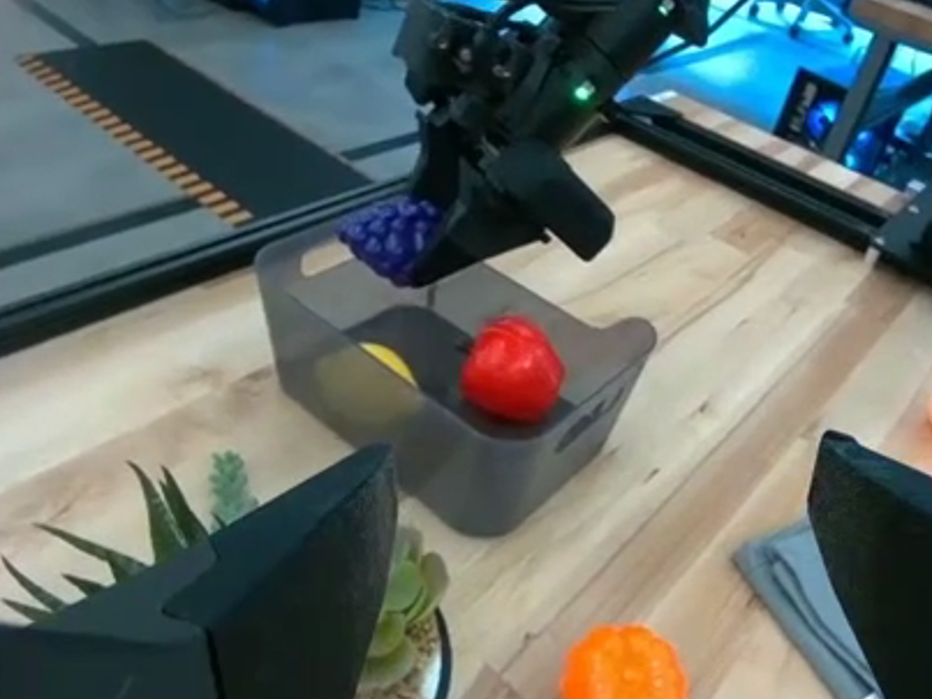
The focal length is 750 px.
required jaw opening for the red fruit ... 5.8 cm.
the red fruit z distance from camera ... 42.1 cm.
